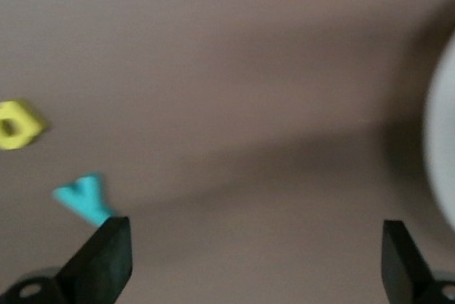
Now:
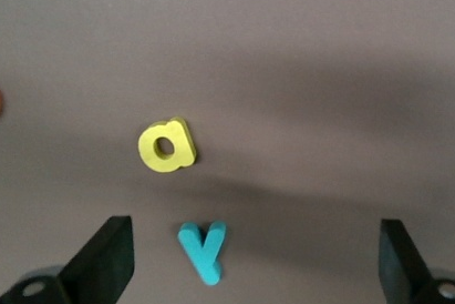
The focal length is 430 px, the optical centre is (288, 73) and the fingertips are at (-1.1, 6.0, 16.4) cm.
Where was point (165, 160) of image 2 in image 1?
[15, 137]
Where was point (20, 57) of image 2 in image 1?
out of view
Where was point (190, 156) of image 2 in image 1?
[39, 127]
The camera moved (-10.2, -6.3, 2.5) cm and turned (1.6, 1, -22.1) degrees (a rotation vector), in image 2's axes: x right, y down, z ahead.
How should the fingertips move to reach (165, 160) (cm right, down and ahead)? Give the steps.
Same point in image 1: (15, 137)
Lens distortion: small
Without the rotation = (15, 137) rotated by (-1.6, -1, 22.1) degrees = (-2, 39)
Disparity in x = -2 - 165 = -167 px
Pixels from centre = -2 - 288 = -290 px
Depth = (focal length × move right - pixels from centre × move ahead) / disparity = (430 × (-10.2) - (-290) × 2.5) / (-167) = (-4386 - (-725)) / (-167) = -3661 / (-167) = 21.9 cm
Right of the camera = (x - centre x) × depth / focal length = (165 - 288) × 21.9 / 430 = -6.3 cm
Down from the camera = (y - centre y) × depth / focal length = (160 - 73) × 21.9 / 430 = 4.4 cm
Offset = (right, down, depth) - fingertips = (-6.3, 4.4, 21.9) - (-1.1, 6.0, 16.4) = (-5.2, -1.6, 5.5) cm
Between the fingers? no
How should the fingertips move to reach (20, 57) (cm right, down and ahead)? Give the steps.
Same point in image 1: out of view, so can't triangulate
Depth ≈ 20.9 cm
Right of the camera ≈ -13.2 cm
Down from the camera ≈ -0.8 cm
Offset = (right, down, depth) - fingertips = (-13.2, -0.8, 20.9) - (-1.1, 6.0, 16.4) = (-12.1, -6.8, 4.5) cm
Between the fingers? no
